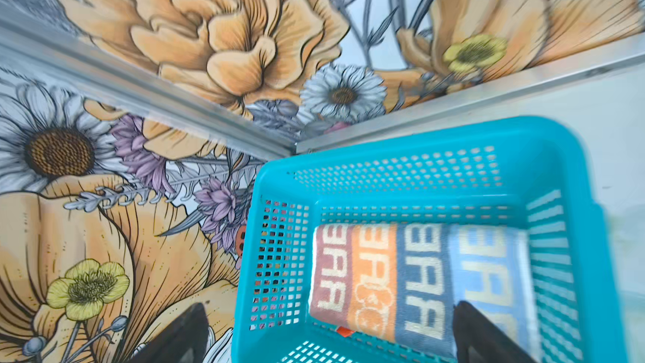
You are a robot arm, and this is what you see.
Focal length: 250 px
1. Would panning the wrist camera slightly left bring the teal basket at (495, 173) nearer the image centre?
No.
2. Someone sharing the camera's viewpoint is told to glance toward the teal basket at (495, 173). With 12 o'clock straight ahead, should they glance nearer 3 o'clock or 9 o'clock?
3 o'clock.
